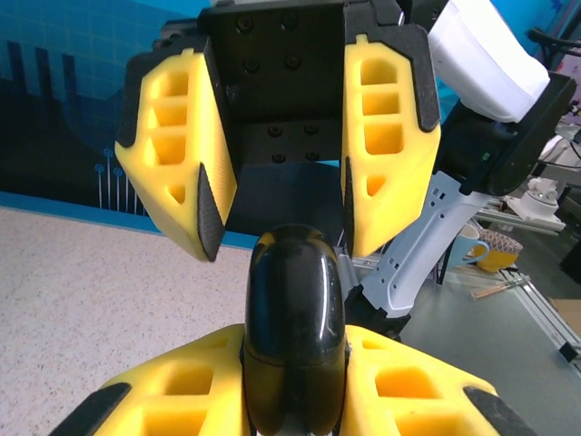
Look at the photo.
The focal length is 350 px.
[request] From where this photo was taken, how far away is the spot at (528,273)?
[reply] The camera sees the spot at (528,273) at a depth of 2535 millimetres.
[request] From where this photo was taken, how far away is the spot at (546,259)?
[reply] The camera sees the spot at (546,259) at a depth of 2804 millimetres.
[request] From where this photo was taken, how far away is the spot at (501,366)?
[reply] The camera sees the spot at (501,366) at a depth of 644 millimetres.
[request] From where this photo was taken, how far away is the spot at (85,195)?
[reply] The camera sees the spot at (85,195) at a depth of 754 millimetres.
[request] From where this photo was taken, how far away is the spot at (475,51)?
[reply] The camera sees the spot at (475,51) at a depth of 273 millimetres.
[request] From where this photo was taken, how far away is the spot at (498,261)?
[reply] The camera sees the spot at (498,261) at a depth of 882 millimetres.
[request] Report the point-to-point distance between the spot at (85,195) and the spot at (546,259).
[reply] Measured point to point, the spot at (85,195) and the spot at (546,259) are 3248 millimetres apart.
